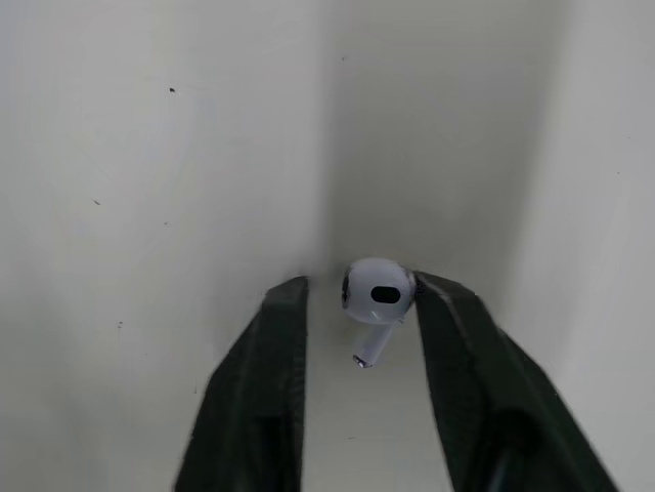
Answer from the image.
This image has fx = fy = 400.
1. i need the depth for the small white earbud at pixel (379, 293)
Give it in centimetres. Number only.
8.9
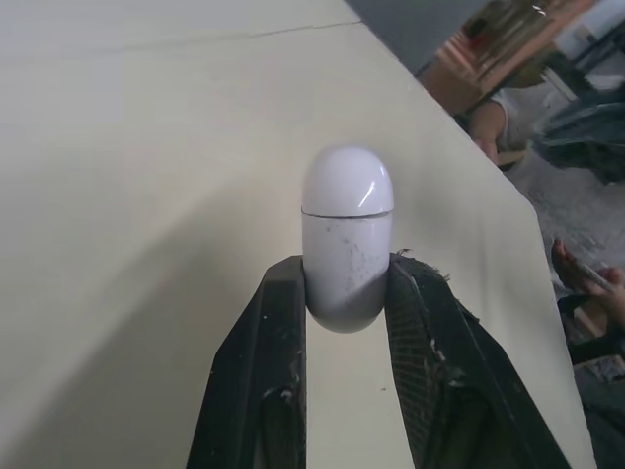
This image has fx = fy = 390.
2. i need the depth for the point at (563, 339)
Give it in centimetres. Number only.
37.0
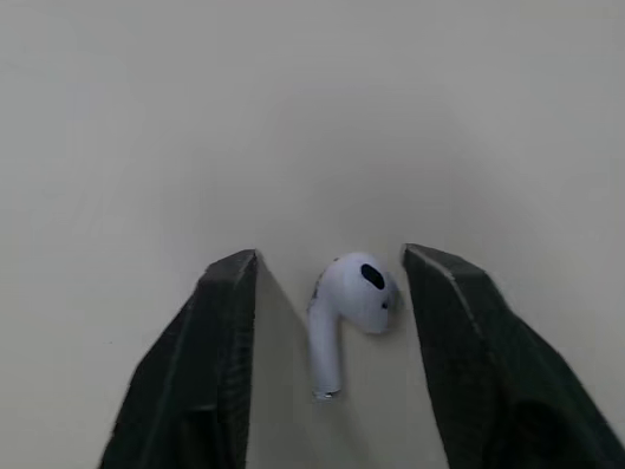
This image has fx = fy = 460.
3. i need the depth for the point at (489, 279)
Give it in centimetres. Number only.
7.6
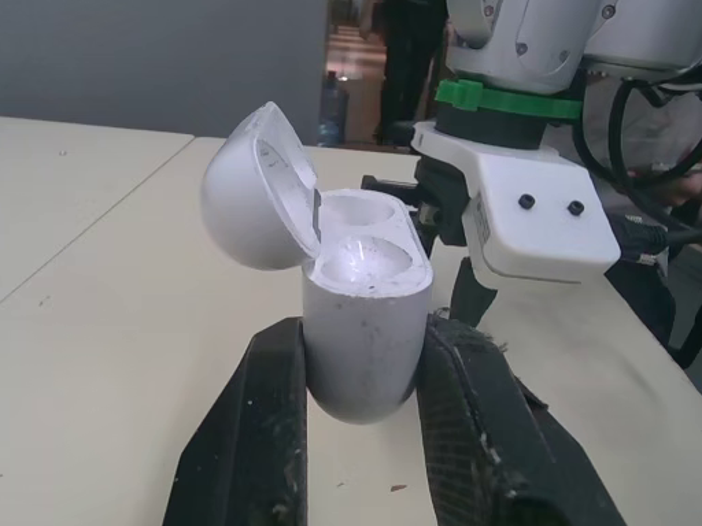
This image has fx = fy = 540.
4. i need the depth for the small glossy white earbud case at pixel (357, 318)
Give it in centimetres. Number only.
7.9
